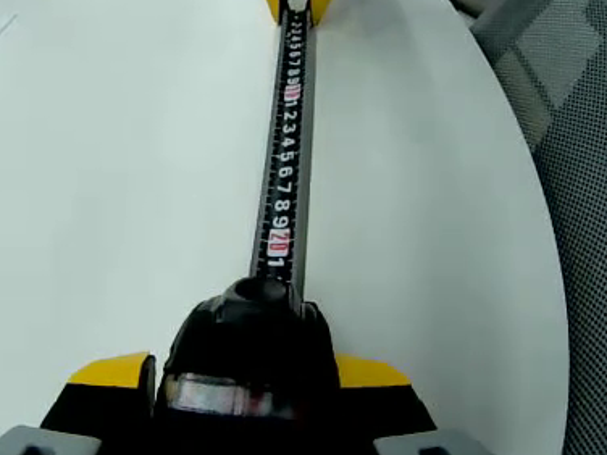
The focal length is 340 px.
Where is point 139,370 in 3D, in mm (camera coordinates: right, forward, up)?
(-48, 89, -45)

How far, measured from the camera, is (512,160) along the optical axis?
217mm

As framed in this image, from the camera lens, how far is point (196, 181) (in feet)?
0.61

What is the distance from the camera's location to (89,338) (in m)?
0.14

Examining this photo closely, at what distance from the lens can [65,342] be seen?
14.0 centimetres

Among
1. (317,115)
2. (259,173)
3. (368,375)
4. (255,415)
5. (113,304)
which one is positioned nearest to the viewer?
(255,415)

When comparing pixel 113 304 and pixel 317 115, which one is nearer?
pixel 113 304

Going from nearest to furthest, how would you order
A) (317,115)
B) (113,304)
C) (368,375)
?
(368,375) < (113,304) < (317,115)

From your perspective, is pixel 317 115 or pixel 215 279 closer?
pixel 215 279

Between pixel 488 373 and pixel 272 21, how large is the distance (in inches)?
12.24

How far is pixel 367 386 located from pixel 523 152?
0.738 ft

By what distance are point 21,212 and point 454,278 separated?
10.59 inches

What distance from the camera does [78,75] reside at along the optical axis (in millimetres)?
225

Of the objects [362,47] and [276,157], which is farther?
[362,47]

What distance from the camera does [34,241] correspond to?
161 mm

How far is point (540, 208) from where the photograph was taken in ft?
0.66

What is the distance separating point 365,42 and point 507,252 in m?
0.20

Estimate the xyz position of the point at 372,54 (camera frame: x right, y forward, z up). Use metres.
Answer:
(0.061, 0.252, 0.140)

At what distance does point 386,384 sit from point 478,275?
117 millimetres

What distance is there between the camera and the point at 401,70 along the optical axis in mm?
246

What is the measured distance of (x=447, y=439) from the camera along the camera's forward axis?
2.49 inches

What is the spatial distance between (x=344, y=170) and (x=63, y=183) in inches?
7.04

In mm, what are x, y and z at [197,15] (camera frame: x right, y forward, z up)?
(-94, 266, 201)
